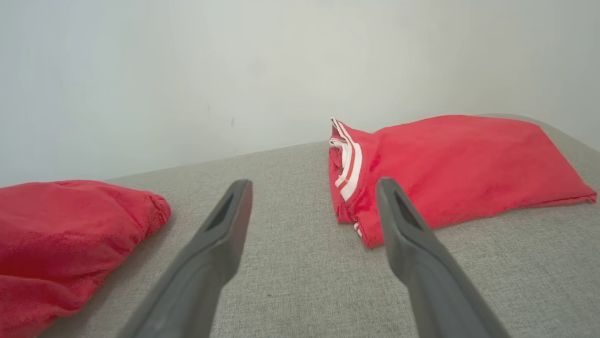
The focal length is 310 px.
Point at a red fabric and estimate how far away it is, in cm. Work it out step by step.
Location: (476, 167)
Edge pixels: (331, 184), (577, 173)
Size in the image = √((577 - 331)² + (184 - 173)²) = 246 px
Real size ≈ 20.4 cm
Distance from the camera = focal length × real size / size in the image = 310 × 20.4 / 246 = 25.7 cm
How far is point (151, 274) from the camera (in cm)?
23.1
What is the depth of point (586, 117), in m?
0.57
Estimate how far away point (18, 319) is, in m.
0.17
